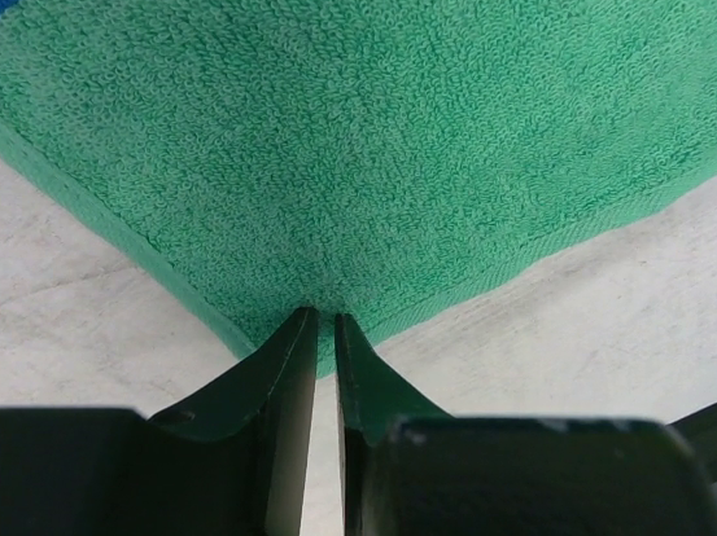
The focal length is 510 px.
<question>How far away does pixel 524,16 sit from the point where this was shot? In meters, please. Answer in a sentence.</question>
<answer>Pixel 524,16 appears at a camera distance of 0.104m.</answer>
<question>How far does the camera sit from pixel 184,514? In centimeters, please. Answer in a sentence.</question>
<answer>In camera coordinates, pixel 184,514 has a depth of 4.8cm.</answer>
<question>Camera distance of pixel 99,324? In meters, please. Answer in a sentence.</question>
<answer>In this image, the depth of pixel 99,324 is roughly 0.134m.</answer>
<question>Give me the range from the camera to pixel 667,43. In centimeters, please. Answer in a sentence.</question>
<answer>Seen from the camera, pixel 667,43 lies at a depth of 11.6cm.</answer>
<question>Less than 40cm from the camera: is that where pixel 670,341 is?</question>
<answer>yep</answer>
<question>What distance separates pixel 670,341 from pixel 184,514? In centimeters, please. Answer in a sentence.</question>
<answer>Pixel 670,341 and pixel 184,514 are 22.2cm apart.</answer>
